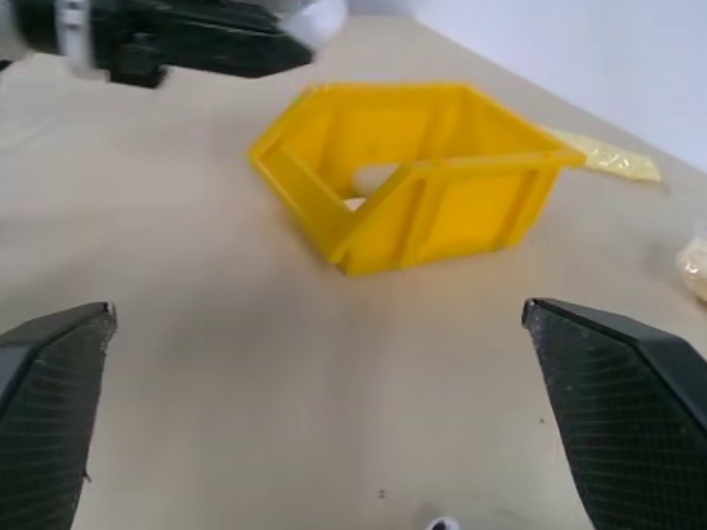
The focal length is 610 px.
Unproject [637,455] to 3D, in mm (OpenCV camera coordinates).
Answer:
(34, 23, 75)

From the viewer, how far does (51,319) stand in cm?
8.4

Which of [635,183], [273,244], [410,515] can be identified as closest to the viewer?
[410,515]

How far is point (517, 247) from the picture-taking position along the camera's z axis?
465 millimetres

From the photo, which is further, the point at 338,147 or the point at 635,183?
the point at 635,183

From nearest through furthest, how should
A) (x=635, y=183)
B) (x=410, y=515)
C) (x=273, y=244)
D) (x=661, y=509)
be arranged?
(x=661, y=509)
(x=410, y=515)
(x=273, y=244)
(x=635, y=183)

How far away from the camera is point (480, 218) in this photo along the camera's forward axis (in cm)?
40.1

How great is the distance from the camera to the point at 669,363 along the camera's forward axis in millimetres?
74

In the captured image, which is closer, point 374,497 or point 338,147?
point 374,497

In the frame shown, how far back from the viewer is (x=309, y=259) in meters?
0.40

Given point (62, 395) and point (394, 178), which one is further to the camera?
point (394, 178)

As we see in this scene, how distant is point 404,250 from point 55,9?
23.2 centimetres

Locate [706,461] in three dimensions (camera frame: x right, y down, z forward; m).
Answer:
(0.036, 0.020, 0.065)

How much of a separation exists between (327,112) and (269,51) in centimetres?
12.2

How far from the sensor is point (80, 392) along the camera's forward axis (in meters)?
0.08

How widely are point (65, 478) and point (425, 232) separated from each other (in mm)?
316

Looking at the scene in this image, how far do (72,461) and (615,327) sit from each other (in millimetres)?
75

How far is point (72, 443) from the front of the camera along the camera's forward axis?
78 mm

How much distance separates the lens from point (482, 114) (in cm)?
47.5

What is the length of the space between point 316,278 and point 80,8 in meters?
0.20

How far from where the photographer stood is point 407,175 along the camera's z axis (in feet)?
1.07

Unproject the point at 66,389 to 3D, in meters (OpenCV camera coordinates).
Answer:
(-0.038, 0.017, 0.076)
